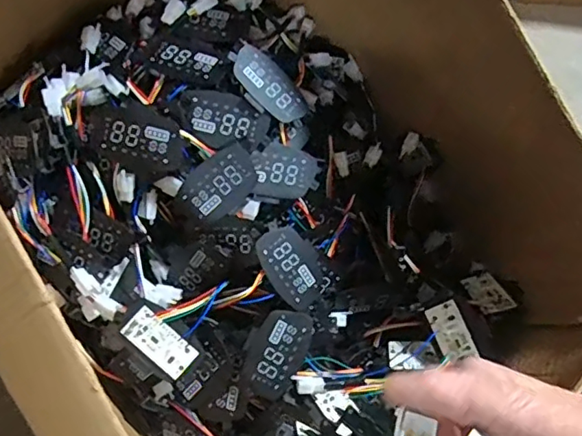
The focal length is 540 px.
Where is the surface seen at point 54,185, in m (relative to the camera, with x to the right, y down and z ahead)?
(-0.294, -0.041, 0.675)

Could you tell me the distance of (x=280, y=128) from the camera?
2.146ft

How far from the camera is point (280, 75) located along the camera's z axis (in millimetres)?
648

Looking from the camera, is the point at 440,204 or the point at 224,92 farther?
the point at 440,204

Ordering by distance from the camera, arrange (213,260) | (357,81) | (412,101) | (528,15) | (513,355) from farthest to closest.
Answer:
1. (528,15)
2. (357,81)
3. (412,101)
4. (213,260)
5. (513,355)

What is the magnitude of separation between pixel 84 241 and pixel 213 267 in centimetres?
15.1

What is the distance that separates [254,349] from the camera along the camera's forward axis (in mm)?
628

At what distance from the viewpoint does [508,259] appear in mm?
724

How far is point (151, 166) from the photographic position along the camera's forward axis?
0.602 m

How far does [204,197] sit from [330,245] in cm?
16.9

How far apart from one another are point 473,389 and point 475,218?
56.1 centimetres

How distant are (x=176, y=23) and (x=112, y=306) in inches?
13.93

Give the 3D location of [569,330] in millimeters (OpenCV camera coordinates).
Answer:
(290, 117, 565)

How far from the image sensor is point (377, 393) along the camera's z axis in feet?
2.085

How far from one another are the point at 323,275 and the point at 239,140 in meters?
0.192

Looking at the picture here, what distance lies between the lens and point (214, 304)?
62.4 centimetres

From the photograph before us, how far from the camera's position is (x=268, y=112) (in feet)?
2.065

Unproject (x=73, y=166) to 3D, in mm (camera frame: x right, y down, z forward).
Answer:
(-246, -58, 614)

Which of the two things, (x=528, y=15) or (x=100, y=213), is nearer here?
(x=100, y=213)

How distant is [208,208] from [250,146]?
3.47 inches

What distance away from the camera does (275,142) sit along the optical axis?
2.125ft

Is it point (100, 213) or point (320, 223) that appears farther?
point (320, 223)

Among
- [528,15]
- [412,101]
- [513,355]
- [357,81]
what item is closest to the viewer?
[513,355]
